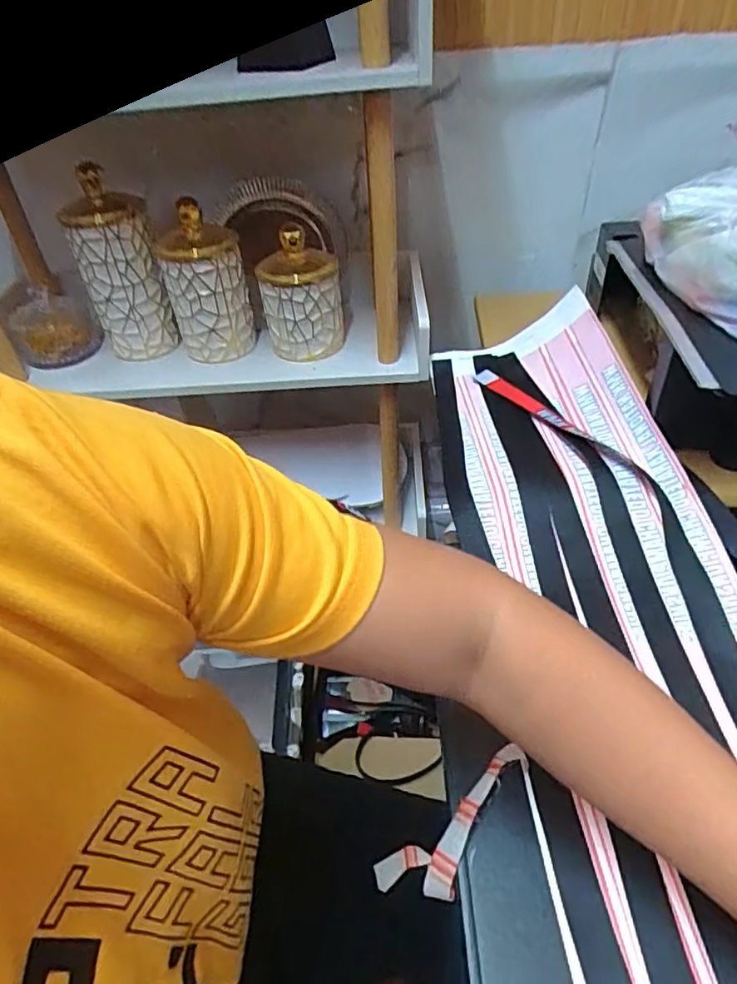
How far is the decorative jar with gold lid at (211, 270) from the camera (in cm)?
80.5
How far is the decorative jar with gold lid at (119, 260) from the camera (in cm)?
81.7
